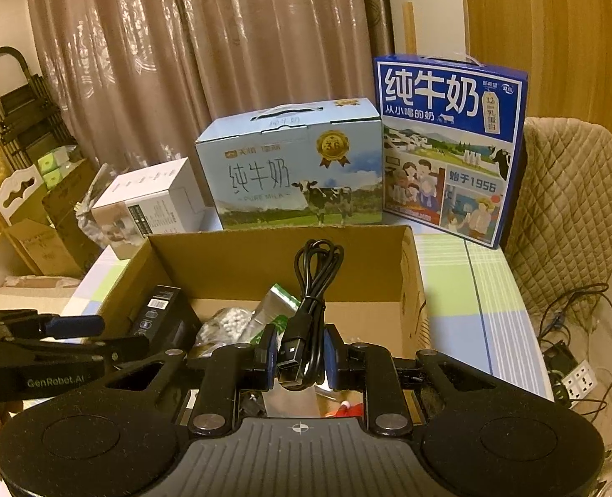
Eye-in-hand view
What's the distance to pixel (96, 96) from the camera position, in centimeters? 123.8 cm
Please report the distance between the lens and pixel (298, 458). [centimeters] 4.6 cm
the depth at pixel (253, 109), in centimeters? 127.5 cm
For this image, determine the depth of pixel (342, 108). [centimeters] 44.3 cm
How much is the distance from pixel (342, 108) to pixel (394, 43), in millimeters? 889 mm
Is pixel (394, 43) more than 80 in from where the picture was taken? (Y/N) N
